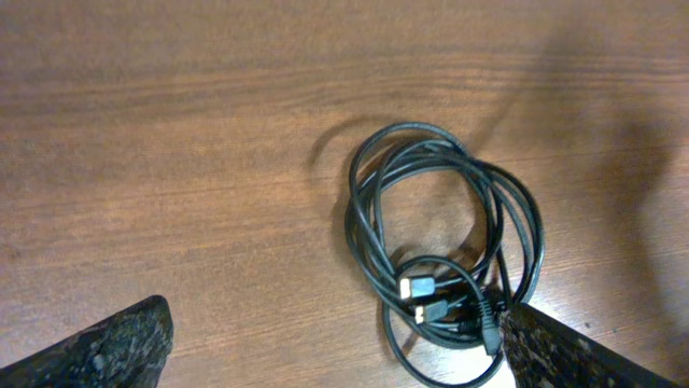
What's the left-right separation from the fingertips to the plug @ 417,286? right by 0.052 m
Project the fingertip-to-plug @ 417,286 vector onto the approach axis: how long is it? 0.126 m
